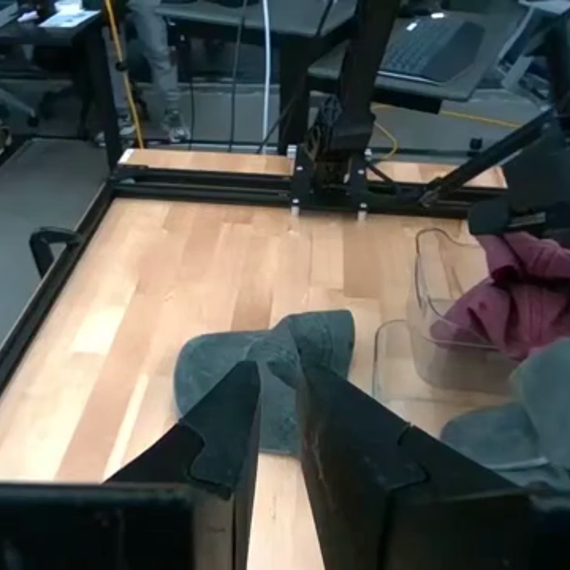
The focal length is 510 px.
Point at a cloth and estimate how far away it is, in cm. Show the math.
Pixel: (311, 341)
Edges: (264, 331), (264, 448)
Apparent span = 448 - 331 = 117 px
Physical span ≈ 12.1 cm
Depth = focal length × physical span / apparent span = 510 × 12.1 / 117 = 52.7 cm
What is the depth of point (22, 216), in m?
2.347
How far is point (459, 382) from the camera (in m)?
0.561
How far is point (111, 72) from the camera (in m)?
2.293
